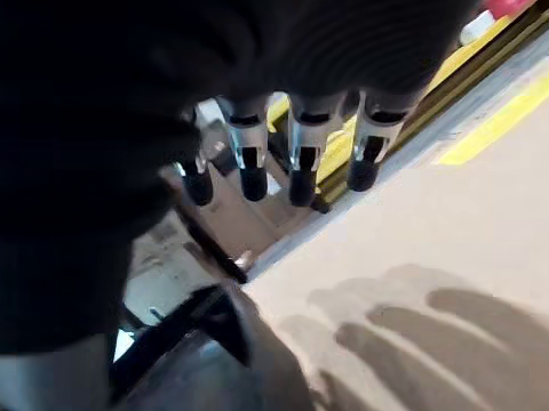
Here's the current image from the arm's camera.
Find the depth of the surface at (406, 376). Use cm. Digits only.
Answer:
11.9
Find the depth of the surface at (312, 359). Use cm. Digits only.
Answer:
15.8
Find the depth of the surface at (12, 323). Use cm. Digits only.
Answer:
6.1
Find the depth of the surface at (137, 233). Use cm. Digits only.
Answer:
7.1
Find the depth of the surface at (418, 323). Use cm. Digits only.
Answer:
13.6
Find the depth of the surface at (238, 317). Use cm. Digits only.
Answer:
13.5
